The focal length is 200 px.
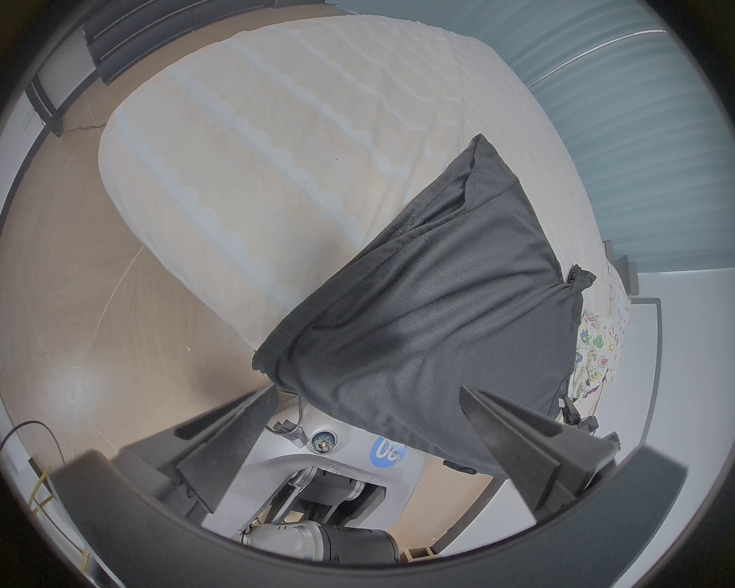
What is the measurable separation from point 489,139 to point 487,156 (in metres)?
0.064

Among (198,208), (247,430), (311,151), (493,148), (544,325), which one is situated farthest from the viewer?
(544,325)

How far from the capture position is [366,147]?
16.4 centimetres

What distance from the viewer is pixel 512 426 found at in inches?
2.09

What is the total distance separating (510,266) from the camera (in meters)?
0.226

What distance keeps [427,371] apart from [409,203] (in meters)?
0.155

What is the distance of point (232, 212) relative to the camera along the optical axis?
0.123 m

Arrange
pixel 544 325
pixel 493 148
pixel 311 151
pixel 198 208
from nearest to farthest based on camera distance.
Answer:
pixel 198 208 → pixel 311 151 → pixel 493 148 → pixel 544 325

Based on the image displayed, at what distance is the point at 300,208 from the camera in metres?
0.142

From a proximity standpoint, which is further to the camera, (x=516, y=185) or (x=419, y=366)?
(x=516, y=185)

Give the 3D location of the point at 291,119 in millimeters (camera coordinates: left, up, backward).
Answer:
(68, 159, -138)

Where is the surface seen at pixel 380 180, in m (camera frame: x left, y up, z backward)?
(-0.013, 0.104, -0.168)

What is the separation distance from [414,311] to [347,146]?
0.532 feet

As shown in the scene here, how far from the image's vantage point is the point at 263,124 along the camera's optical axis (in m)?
0.128

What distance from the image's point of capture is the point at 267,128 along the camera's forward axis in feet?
0.427

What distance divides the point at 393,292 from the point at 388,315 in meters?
0.019

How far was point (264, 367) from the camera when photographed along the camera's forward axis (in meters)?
0.135

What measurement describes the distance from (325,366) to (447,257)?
14.7 centimetres

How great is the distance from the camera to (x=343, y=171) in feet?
0.509

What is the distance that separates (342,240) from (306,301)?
55mm

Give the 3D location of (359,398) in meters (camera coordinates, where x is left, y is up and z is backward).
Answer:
(0.005, -0.084, -0.150)

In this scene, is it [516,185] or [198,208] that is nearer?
[198,208]

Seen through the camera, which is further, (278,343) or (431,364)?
(431,364)
